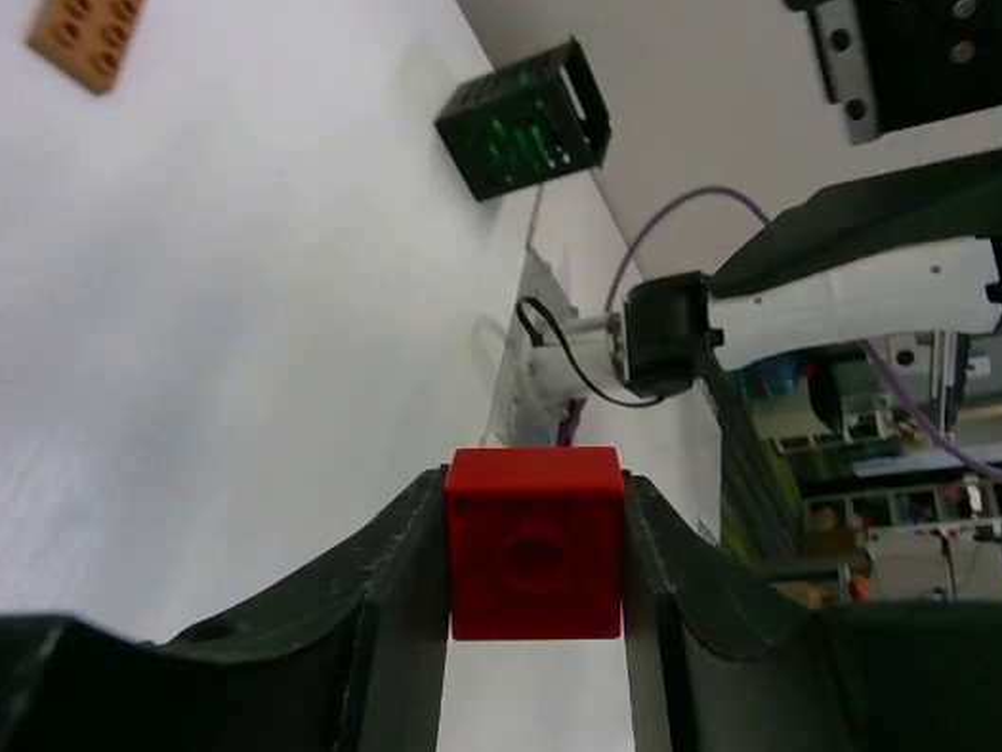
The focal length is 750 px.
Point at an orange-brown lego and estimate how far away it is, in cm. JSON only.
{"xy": [94, 2], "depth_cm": 31.6}
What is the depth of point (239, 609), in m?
0.08
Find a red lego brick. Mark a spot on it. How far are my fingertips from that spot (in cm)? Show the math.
Where the fingertips would meet: at (536, 489), depth ≈ 14.9 cm
Red lego brick: at (535, 514), depth ≈ 13.2 cm
Ahead = object depth − fingertip depth = 13.2 − 14.9 = -1.7 cm
Right of the fingertips ≈ 0.1 cm
Down from the fingertips ≈ 0.2 cm
Total distance = √(ahead² + right² + down²) = √((-1.7)² + 0.1² + 0.2²) = 1.7 cm
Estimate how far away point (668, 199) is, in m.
0.87
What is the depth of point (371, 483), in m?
0.44
